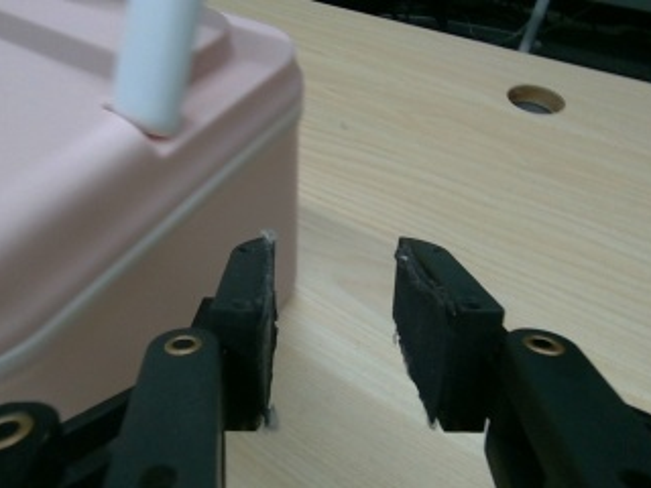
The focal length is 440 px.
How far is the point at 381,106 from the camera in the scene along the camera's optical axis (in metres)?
0.39

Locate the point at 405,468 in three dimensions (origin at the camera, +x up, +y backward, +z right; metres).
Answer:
(-0.103, -0.204, 0.036)

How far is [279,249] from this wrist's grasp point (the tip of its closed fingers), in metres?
0.11

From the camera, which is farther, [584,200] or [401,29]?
[401,29]

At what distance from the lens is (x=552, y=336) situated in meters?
0.07

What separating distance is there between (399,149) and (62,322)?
291 millimetres

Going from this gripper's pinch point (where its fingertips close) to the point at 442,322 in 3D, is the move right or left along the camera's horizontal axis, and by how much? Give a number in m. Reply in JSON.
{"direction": "right", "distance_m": 0.018}

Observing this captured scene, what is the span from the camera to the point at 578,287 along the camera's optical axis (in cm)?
27.5

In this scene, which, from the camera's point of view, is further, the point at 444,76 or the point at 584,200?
the point at 444,76

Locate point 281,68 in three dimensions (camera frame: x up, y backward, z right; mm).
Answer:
(63, -158, -16)

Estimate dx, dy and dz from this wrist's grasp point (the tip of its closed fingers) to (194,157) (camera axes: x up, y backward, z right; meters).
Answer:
(0.033, -0.023, -0.042)

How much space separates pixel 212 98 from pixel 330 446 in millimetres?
162

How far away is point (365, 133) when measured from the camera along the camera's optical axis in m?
0.37

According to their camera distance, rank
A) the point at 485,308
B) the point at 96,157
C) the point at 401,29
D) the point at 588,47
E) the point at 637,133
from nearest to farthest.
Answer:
1. the point at 485,308
2. the point at 96,157
3. the point at 637,133
4. the point at 401,29
5. the point at 588,47

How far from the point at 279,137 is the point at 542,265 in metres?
0.20

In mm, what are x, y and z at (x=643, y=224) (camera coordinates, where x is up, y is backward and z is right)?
(13, -312, 215)

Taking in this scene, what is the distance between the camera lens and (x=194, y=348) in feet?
0.22

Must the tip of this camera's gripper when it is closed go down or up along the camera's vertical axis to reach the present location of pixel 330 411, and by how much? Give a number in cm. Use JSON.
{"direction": "down", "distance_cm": 7.7}

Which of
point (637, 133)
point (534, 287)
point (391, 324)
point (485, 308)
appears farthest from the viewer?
point (637, 133)

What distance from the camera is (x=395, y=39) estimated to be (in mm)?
479

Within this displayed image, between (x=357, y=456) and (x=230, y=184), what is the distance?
139 millimetres

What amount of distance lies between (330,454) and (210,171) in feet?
0.47

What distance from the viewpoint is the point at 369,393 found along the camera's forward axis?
0.23 meters

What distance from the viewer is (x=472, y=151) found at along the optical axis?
35.6 centimetres

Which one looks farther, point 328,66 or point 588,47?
point 588,47

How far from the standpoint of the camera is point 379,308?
0.26 metres
